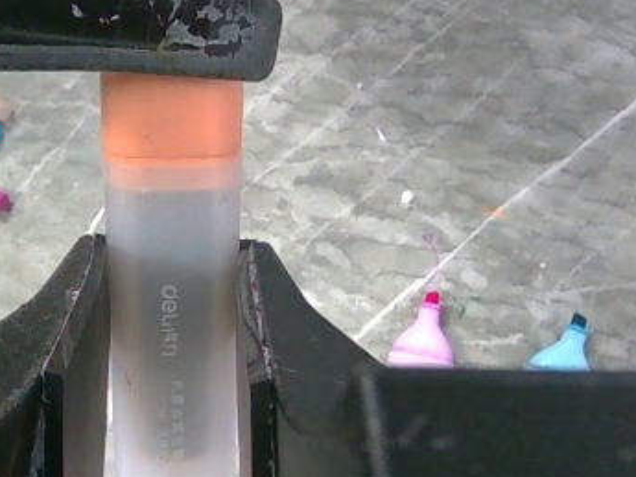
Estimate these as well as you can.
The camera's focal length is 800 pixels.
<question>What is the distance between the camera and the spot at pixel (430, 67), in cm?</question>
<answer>34.0</answer>
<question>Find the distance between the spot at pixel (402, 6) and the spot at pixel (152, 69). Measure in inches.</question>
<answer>10.0</answer>
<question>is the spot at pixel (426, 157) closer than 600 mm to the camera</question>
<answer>Yes</answer>
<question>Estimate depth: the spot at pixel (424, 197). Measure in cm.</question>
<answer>32.8</answer>
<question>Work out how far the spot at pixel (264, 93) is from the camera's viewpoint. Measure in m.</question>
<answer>0.348</answer>
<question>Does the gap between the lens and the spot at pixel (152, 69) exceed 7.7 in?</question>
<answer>No</answer>
